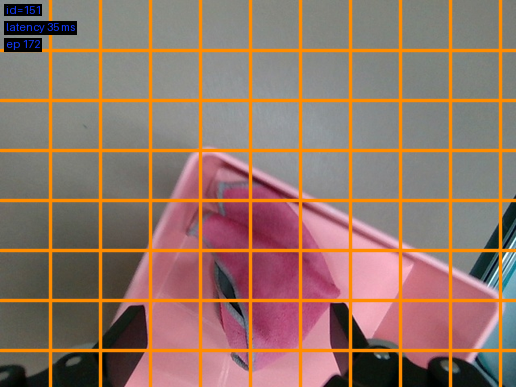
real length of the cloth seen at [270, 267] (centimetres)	17
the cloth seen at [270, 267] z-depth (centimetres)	28
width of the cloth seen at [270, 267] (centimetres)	11
